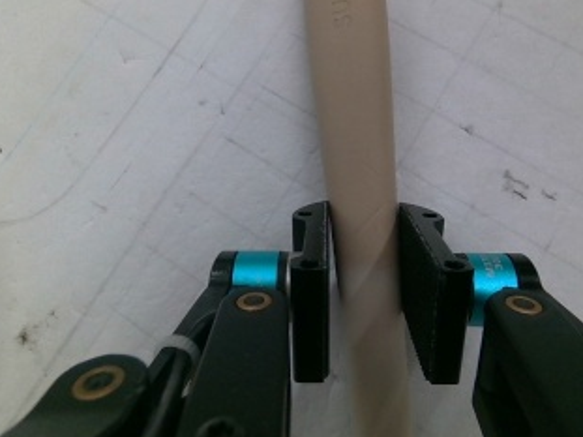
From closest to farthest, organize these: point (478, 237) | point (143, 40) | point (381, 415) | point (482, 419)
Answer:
point (482, 419)
point (381, 415)
point (478, 237)
point (143, 40)

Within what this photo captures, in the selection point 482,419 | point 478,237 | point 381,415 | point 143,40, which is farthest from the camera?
point 143,40

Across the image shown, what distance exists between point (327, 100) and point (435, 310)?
0.054 m

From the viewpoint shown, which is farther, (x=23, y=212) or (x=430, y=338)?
(x=23, y=212)

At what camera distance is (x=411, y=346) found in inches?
3.67

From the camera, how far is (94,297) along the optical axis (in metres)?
0.122

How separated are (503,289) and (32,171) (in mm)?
135

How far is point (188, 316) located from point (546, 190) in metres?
0.101

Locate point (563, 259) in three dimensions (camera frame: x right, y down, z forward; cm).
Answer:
(7.6, 1.1, 10.7)

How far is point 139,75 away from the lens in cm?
13.2

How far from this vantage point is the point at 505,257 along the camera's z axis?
0.077 meters

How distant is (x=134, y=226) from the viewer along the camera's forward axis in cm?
12.4

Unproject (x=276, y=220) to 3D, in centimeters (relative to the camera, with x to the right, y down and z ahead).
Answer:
(-0.4, 0.1, 11.9)

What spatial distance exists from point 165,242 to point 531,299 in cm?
9.5

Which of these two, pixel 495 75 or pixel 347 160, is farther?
pixel 495 75

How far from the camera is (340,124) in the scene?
0.095 m

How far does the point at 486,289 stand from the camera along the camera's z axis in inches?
2.85

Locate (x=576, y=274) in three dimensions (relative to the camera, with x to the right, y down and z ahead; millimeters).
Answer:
(79, 16, 106)

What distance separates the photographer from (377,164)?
0.093 m

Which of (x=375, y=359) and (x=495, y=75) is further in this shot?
(x=495, y=75)

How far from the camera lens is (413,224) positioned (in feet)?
0.278

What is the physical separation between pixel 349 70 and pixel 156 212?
0.069m

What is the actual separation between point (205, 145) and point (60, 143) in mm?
46
